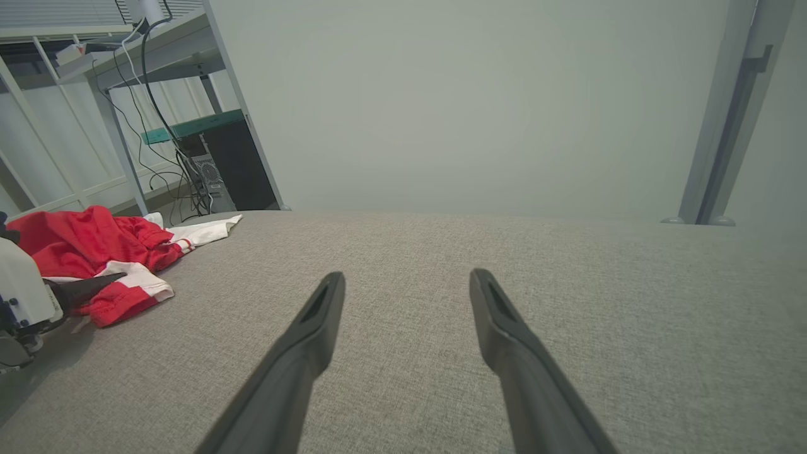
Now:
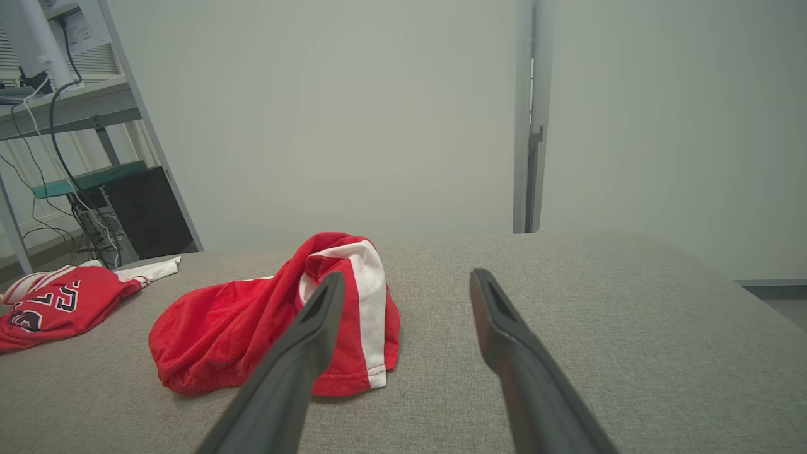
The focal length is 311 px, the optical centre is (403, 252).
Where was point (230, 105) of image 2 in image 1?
[307, 32]
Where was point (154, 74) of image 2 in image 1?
[229, 0]
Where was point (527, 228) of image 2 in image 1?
[703, 210]
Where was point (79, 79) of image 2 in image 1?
[168, 17]
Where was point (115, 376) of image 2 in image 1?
[95, 395]
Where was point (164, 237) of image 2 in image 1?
[258, 187]
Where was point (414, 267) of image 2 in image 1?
[548, 278]
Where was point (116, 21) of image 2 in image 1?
out of view
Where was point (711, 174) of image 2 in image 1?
out of view
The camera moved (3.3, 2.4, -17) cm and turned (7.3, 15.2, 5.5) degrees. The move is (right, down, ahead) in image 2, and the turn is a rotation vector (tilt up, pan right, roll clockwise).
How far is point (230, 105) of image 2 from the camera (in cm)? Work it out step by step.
In image 1: (307, 32)
Lens distortion: small
Without the rotation = (307, 32) rotated by (-7.3, -15.2, -5.5) degrees = (198, 77)
Disparity in x = 198 - 230 = -32 px
Pixels from centre = 198 - 403 = -205 px
Depth = (focal length × move right - pixels from centre × move ahead) / disparity = (311 × 3.3 - (-205) × (-17)) / (-32) = (1026.3 - 3485) / (-32) = -2458.7 / (-32) = 76.8 cm
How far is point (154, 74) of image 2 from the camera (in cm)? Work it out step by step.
In image 1: (229, 0)
Lens distortion: too large to triangulate
Estimated depth ≈ 76.0 cm
